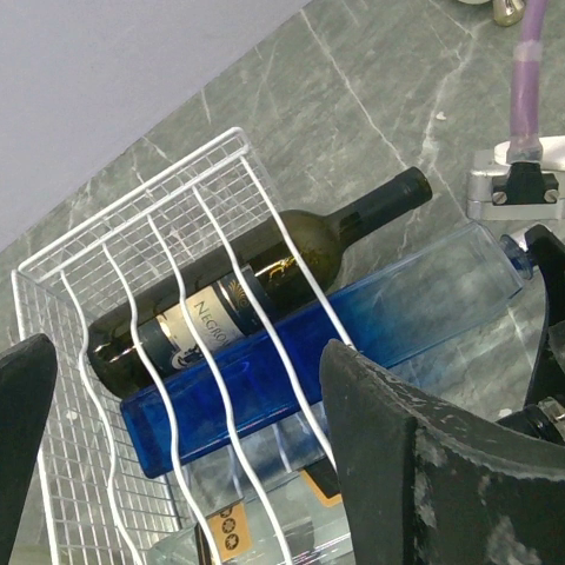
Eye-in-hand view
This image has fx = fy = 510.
Q: If a scanner bar swept this photo starting at its right side, which would it pass over sooner, the dark green wine bottle at (230,306) or the blue bottle at (370,331)?
A: The blue bottle.
Q: Would moving the blue bottle at (370,331) a bit to the right, as the camera sees it, bring it sideways closer to the dark green wine bottle at (230,306)?
A: No.
